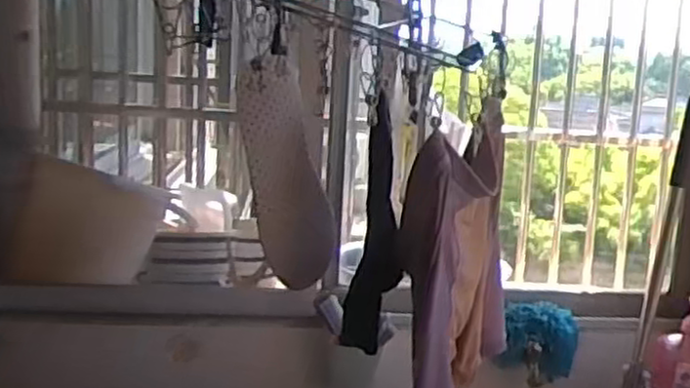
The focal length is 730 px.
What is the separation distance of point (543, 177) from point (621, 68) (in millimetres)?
377

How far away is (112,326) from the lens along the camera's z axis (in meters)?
1.555

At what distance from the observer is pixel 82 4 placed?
1.799 m

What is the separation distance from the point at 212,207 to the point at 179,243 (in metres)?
0.107

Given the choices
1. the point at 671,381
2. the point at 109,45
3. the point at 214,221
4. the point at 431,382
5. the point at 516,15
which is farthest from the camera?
the point at 109,45

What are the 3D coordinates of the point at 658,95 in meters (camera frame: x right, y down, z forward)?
(0.880, -0.278, 1.991)

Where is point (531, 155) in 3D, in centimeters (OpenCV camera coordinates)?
(50.8, -10.5, 195.0)

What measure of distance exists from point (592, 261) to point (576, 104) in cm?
44.0

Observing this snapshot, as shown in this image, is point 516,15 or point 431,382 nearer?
point 431,382

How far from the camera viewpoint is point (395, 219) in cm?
66.4

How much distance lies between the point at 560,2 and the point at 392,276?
1429 mm

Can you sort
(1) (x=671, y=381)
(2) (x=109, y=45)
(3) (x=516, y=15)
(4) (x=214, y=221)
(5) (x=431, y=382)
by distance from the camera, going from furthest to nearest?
1. (2) (x=109, y=45)
2. (3) (x=516, y=15)
3. (4) (x=214, y=221)
4. (1) (x=671, y=381)
5. (5) (x=431, y=382)

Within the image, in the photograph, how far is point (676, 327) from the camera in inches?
55.03

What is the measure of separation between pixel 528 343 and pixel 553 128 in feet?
2.557

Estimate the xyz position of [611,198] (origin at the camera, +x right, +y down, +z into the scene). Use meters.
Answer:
(0.744, 0.012, 1.994)

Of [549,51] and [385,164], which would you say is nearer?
[385,164]

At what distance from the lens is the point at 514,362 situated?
4.451 feet

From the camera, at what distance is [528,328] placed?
138.0cm

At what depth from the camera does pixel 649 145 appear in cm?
201.7

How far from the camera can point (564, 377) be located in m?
1.348

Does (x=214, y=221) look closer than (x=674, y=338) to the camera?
No

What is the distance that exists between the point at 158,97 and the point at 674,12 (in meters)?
1.395

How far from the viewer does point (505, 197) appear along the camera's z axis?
1.956m
